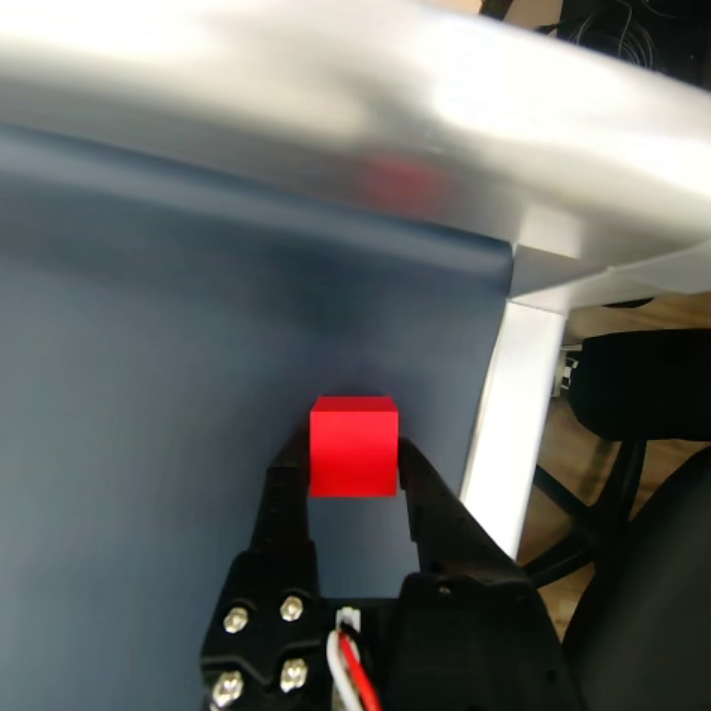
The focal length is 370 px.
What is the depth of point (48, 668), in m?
0.161
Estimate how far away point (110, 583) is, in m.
0.168
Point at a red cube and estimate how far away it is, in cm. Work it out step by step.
Position in the image: (355, 430)
Edge pixels: (310, 446), (397, 446)
Size in pixels = 397 - 310 = 87 px
Real size ≈ 3.3 cm
Depth = focal length × real size / size in pixels = 370 × 3.3 / 87 = 14.0 cm
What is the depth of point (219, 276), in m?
0.186
